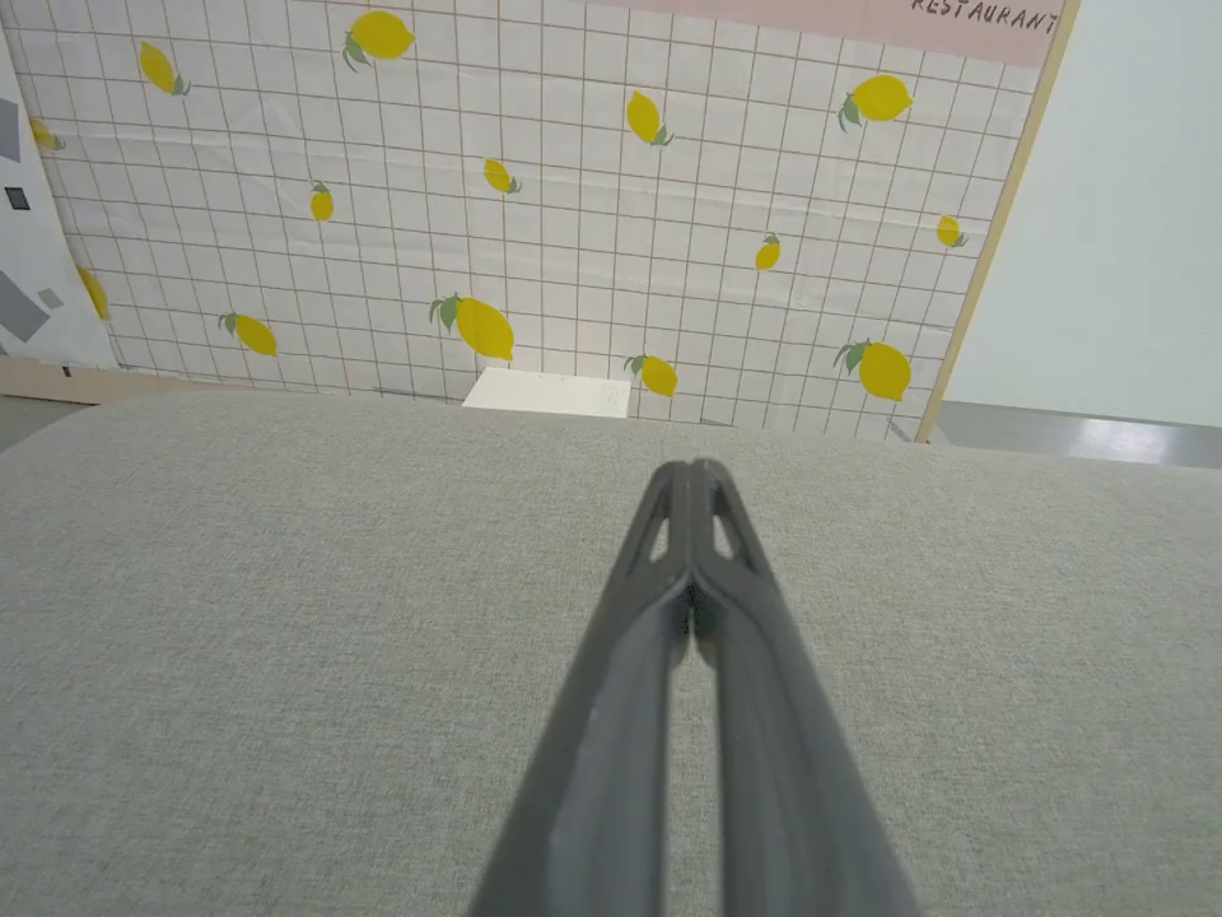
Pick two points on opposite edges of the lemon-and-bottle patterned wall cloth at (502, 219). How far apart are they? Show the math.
Actual span ≈ 127.9 cm
Edge pixels: (61, 219), (990, 219)
Span in the image = 990 - 61 = 929 px
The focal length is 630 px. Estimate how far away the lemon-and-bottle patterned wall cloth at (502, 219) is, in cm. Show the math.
Distance = focal length · actual span / span in the image = 630 · 127.9 / 929 = 86.7 cm
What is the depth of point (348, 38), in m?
0.727
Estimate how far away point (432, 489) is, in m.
0.341
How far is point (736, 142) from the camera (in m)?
0.784
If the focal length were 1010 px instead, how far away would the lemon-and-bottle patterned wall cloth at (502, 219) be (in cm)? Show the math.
Distance = focal length · actual span / span in the image = 1010 · 127.9 / 929 = 139.1 cm
